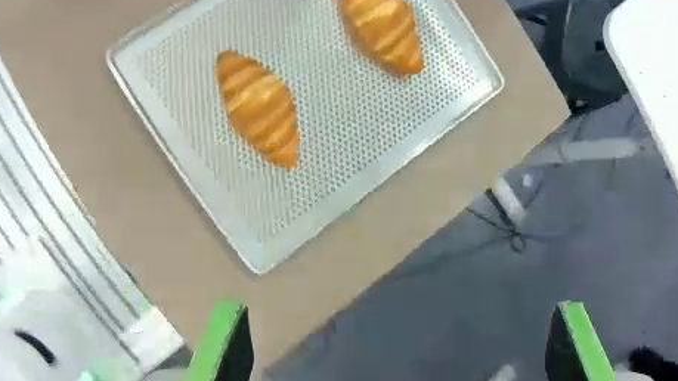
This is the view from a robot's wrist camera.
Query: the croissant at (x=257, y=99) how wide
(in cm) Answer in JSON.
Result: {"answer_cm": 7.2}
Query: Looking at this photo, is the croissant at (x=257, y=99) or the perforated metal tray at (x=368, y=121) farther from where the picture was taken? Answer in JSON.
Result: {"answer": "perforated metal tray"}
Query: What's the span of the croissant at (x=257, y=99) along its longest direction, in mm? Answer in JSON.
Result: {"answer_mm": 118}
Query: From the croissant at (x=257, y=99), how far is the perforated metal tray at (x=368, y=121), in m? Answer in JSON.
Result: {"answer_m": 0.147}
